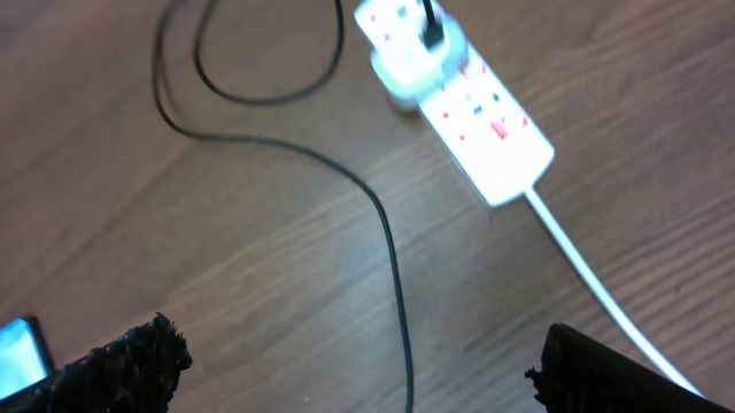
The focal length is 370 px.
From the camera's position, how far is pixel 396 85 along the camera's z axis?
0.279 meters

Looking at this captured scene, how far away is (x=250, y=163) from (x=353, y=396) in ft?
0.738

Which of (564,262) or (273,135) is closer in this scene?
(564,262)

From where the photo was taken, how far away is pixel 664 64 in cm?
29.3

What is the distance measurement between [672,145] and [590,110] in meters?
0.064

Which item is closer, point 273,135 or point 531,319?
point 531,319

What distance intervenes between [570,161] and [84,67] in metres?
0.498

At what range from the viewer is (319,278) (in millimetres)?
325

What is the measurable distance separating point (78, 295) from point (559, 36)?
512 mm

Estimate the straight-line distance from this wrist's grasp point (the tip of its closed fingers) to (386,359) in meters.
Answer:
0.231

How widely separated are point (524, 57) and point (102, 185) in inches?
16.70

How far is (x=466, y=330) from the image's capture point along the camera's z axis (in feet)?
0.971

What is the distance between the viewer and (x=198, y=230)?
35.4 cm

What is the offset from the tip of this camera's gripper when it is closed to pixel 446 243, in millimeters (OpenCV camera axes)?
(68, -3, 213)

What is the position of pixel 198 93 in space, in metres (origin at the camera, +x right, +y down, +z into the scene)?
(-0.167, -0.112, 0.373)

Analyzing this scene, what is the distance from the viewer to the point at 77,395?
2.43 inches

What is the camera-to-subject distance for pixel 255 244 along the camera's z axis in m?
0.340

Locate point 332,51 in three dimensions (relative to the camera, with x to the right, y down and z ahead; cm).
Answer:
(-3.0, -14.5, 35.0)

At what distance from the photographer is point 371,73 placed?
340mm

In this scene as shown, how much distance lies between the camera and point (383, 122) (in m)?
0.332

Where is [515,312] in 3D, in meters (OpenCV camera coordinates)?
(0.118, 0.085, 0.291)

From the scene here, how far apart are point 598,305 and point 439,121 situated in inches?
7.34

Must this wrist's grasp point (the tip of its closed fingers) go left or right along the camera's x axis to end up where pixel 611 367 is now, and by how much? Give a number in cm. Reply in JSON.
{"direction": "right", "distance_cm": 4.7}

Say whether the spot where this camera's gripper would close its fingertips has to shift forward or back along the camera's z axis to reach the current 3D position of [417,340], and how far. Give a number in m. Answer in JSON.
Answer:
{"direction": "forward", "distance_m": 0.208}
